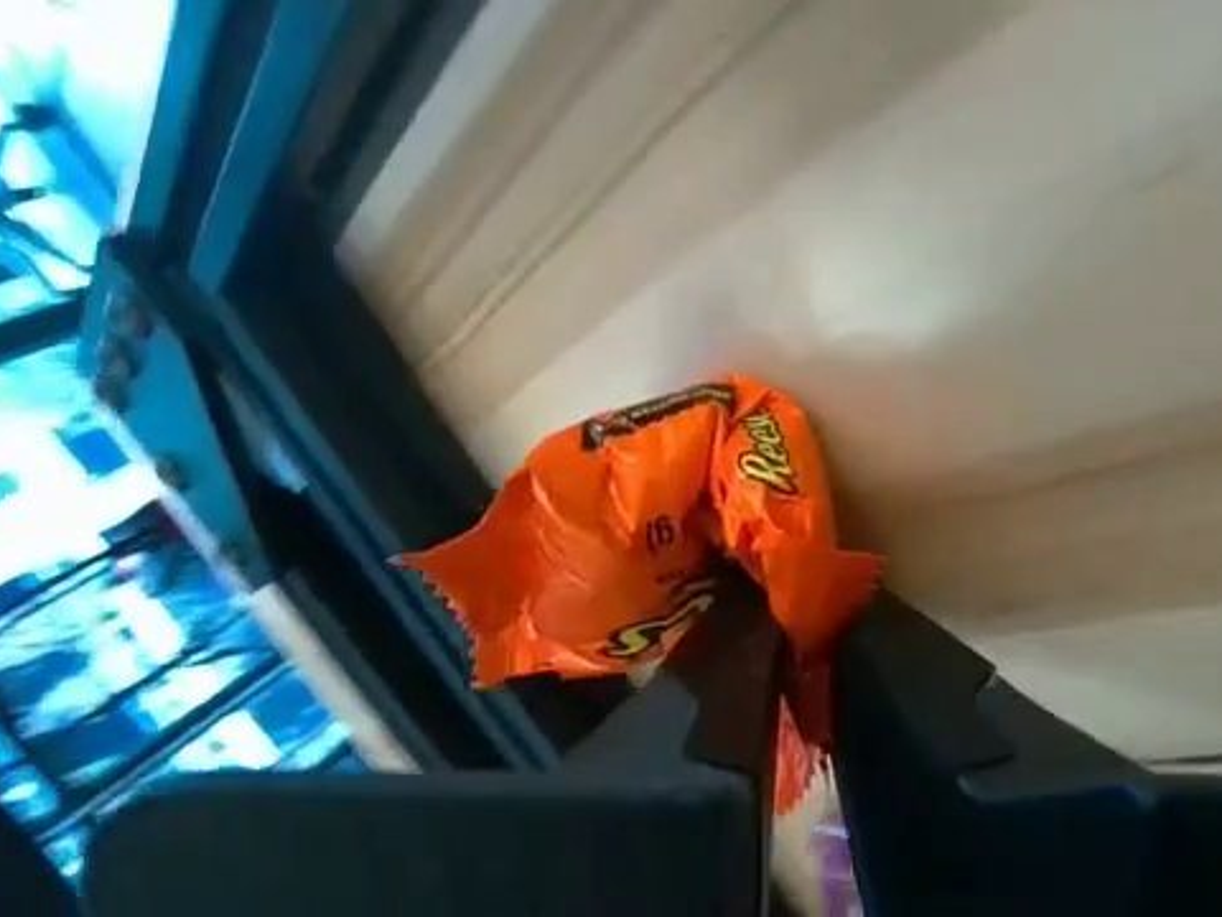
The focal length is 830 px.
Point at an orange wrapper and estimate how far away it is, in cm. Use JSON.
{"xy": [673, 482], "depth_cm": 9.4}
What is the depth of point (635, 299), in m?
0.105
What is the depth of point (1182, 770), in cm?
9.3
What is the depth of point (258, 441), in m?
0.150
